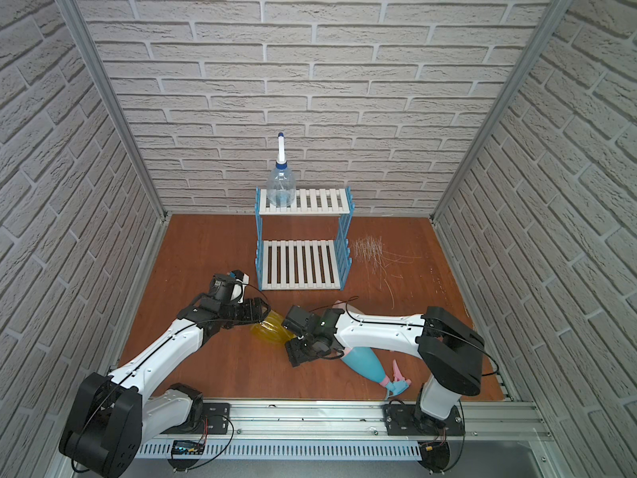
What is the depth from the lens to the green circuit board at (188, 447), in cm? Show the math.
Physical size ≈ 8.6 cm
Opposite edges: (171, 447), (204, 447)
Size in pixels = 204 - 171 = 33 px
Focal length ≈ 290 px
Depth = focal length × physical size / size in pixels = 290 × 8.6 / 33 = 75.6 cm
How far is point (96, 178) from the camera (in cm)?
83.8
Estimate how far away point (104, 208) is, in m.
0.875
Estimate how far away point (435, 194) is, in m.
1.183
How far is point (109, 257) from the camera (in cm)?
90.4
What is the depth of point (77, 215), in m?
0.757
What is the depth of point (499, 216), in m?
0.906
